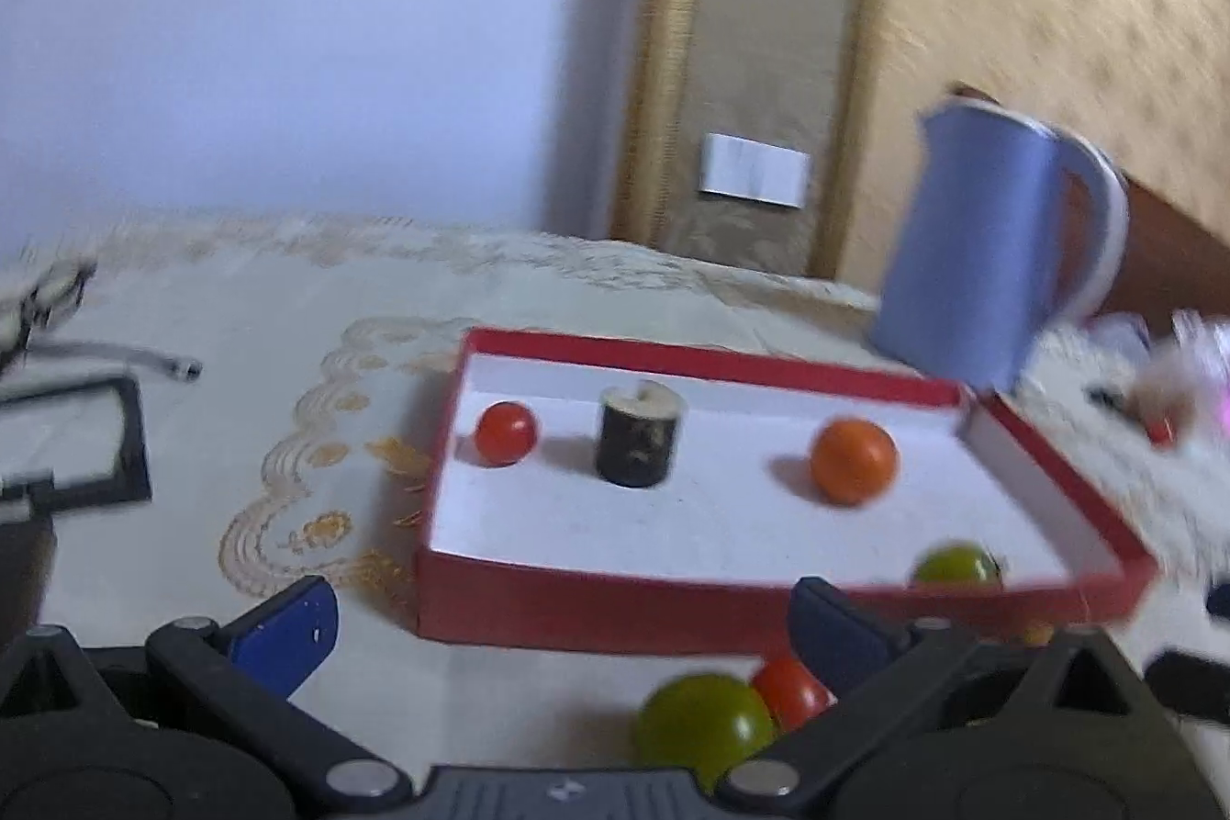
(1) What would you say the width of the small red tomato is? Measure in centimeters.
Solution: 2.9
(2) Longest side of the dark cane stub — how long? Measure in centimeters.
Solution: 4.7
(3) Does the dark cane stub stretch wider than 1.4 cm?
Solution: yep
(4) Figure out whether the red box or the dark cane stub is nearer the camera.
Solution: red box
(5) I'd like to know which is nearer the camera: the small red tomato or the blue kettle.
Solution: small red tomato
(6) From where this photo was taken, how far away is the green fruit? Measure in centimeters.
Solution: 21.3
